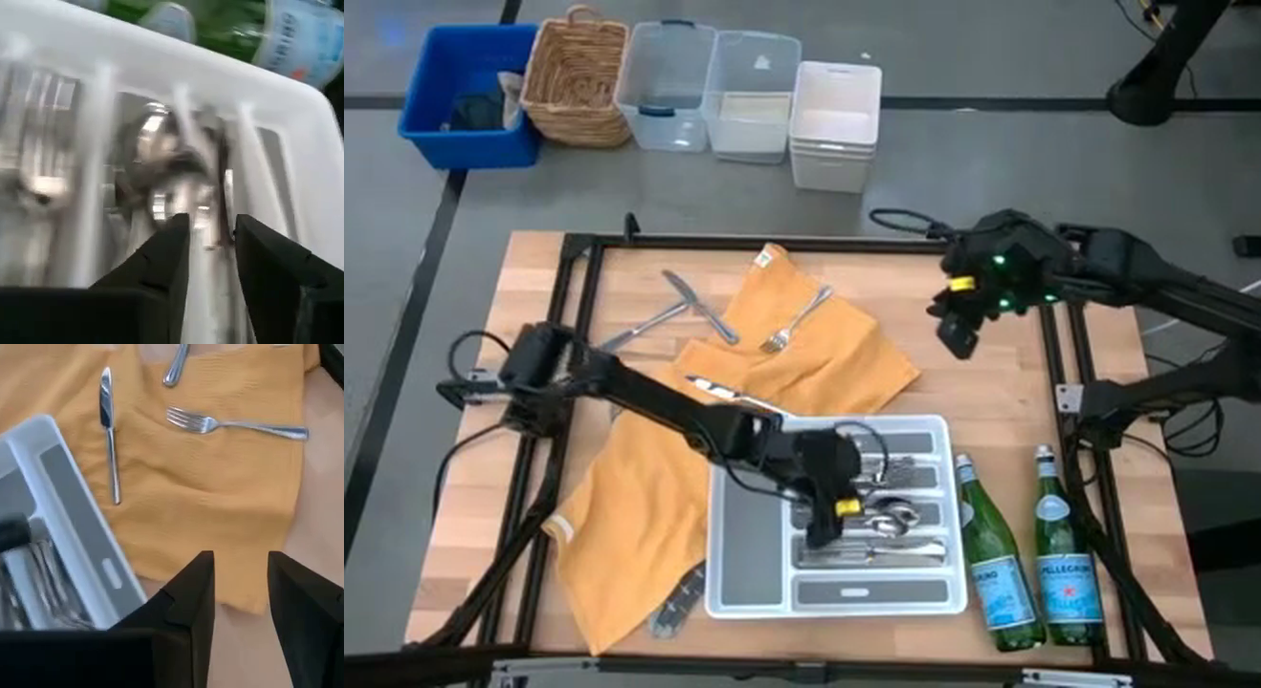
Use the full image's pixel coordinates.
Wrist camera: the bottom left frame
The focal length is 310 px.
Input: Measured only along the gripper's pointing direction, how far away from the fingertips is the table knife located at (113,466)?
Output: 325mm
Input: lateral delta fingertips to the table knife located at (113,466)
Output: Left by 146mm
